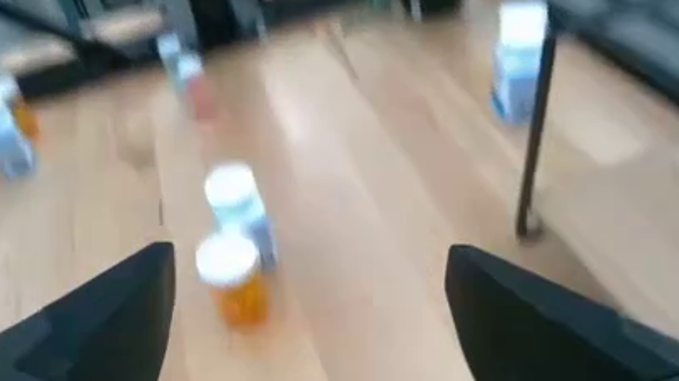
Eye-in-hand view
Point (10,86) sits 597 millimeters from the camera.
The z-distance from the camera to point (206,25) is 707 millimeters.
Between point (512,288) and point (606,136), the one lying at greater depth is point (606,136).
The z-distance from the camera to point (101,303) is 74 millimeters.
Looking through the camera, point (315,365) is about 389 millimeters away.
